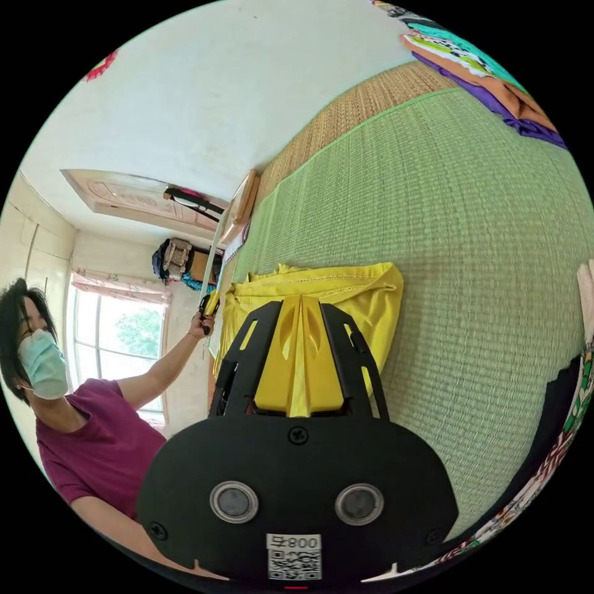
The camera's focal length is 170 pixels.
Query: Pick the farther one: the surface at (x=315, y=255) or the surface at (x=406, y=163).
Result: the surface at (x=315, y=255)
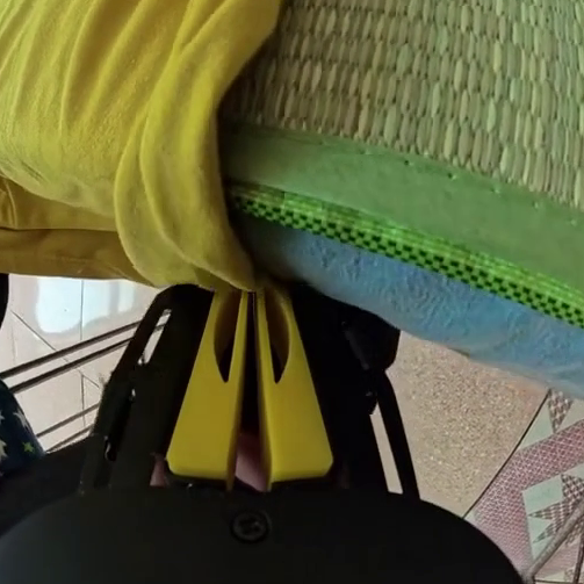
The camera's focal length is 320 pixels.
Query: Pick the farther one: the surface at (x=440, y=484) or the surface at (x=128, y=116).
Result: the surface at (x=440, y=484)
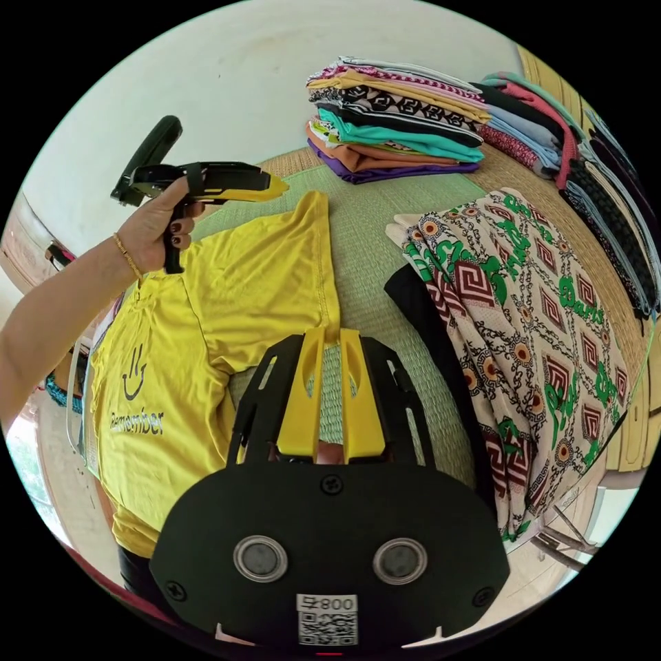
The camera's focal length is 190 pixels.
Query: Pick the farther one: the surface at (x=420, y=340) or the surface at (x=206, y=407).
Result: the surface at (x=206, y=407)
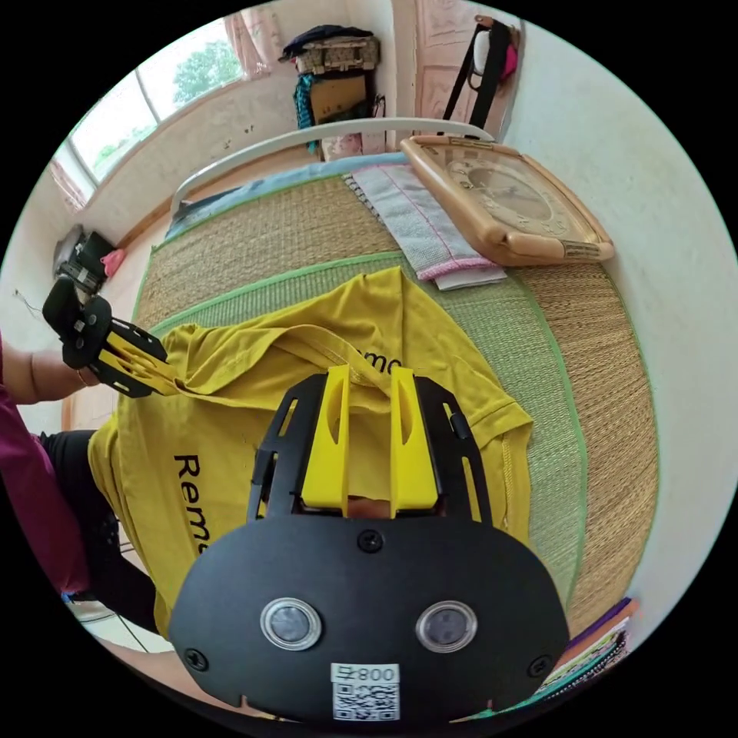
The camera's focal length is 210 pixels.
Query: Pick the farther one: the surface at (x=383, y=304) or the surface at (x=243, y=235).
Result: the surface at (x=243, y=235)
